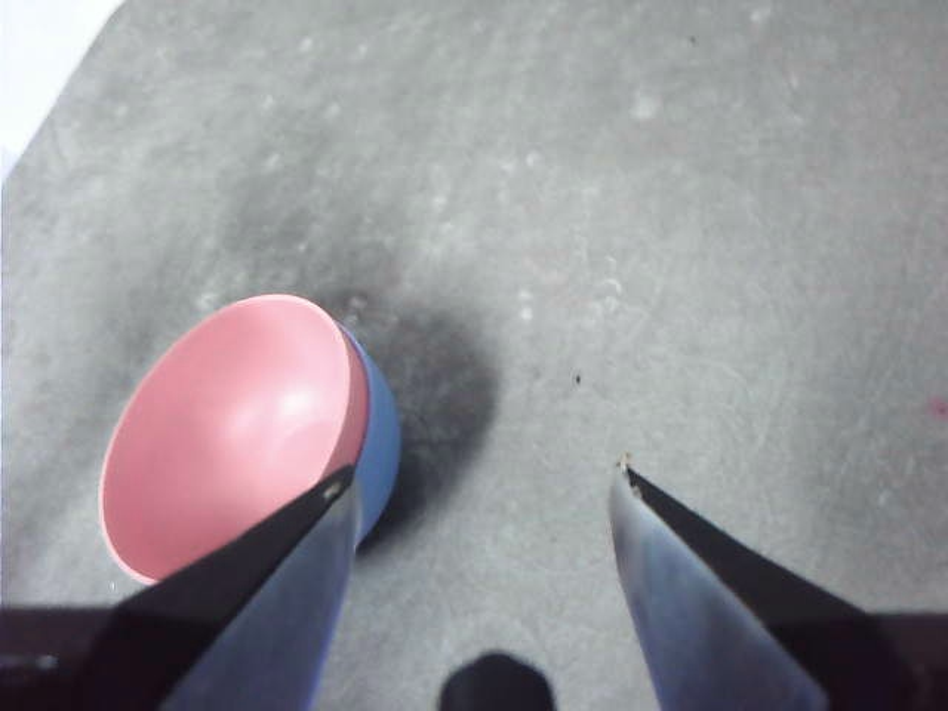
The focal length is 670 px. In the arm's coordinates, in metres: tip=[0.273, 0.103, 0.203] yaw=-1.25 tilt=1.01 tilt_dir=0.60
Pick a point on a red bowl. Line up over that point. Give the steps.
Red bowl: pixel (230, 431)
Going straight down, the gripper lands at: (661, 646)
Error right in the picture ≈ -0.226 m
Error up in the picture ≈ 0.123 m
Picture right, in the arm's axes = (cos(yaw), sin(yaw)) = (cos(-1.25), sin(-1.25)) = (0.315, -0.949)
Picture up, in the arm's axes = (-sin(yaw), cos(yaw)) = (0.949, 0.315)
Move = error right · picture right + error up · picture up = -0.226 · (0.315, -0.949) + 0.123 · (0.949, 0.315) = (0.046, 0.253) m
Target = tip + move = (0.273, 0.103) + (0.046, 0.253) = (0.319, 0.356) m
Length of the move = √(0.046² + 0.253²) = 0.257 m
Lined up before the move (within 0.02 m)? 0.257 ≥ 0.02, so no
